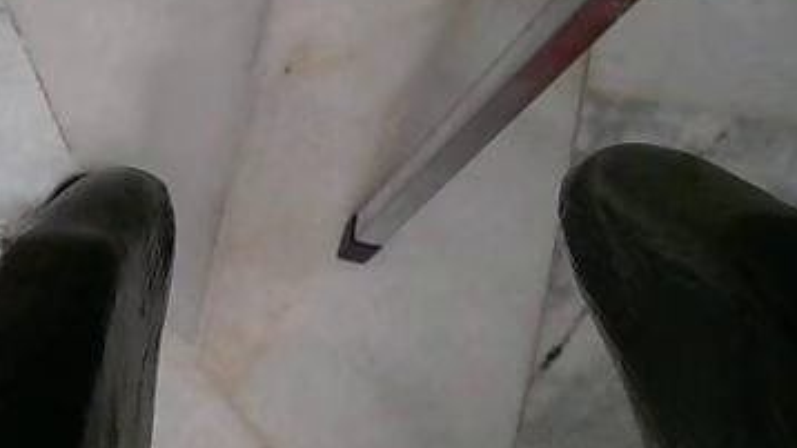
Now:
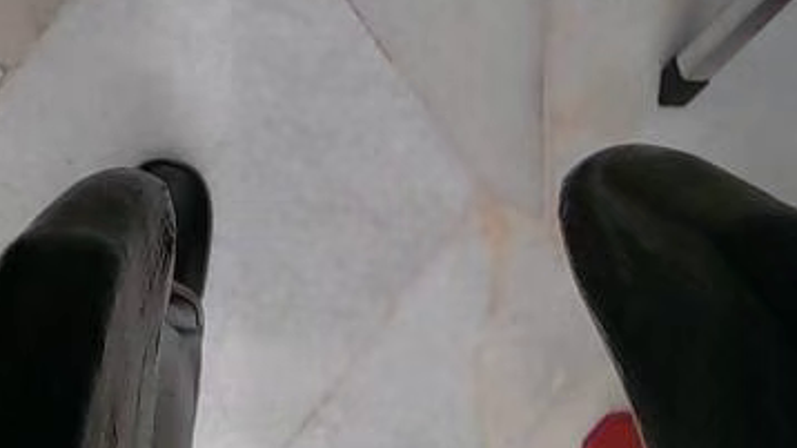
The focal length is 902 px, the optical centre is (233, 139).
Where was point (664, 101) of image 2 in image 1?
[343, 254]
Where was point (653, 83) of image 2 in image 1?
[336, 234]
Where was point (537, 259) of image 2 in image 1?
[182, 380]
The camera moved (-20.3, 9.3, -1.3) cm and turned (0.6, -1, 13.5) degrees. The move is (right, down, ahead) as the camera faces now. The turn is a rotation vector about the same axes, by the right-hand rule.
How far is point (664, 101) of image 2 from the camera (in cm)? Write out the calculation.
Match in image 1: (343, 254)
Lens distortion: small
Without the rotation = (343, 254) rotated by (-0.6, 1, -13.5) degrees = (384, 233)
Shift in x = 384 − 664 = -280 px
Pixels from centre = 384 − 233 = 151 px
Depth = (focal length × move right − pixels from centre × move ahead) ÷ shift = (902 × (-20.3) − 151 × (-1.3)) ÷ (-280) = (-18310.6 − (-196.3)) ÷ (-280) = -18114.3 ÷ (-280) = 64.7 cm
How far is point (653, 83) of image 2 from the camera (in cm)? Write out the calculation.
Match in image 1: (336, 234)
Lens distortion: small
Without the rotation = (336, 234) rotated by (-0.6, 1, -13.5) degrees = (372, 215)
Shift in x = 372 − 653 = -281 px
Pixels from centre = 372 − 233 = 139 px
Depth = (focal length × move right − pixels from centre × move ahead) ÷ shift = (902 × (-20.3) − 139 × (-1.3)) ÷ (-281) = (-18310.6 − (-180.7)) ÷ (-281) = -18129.9 ÷ (-281) = 64.5 cm
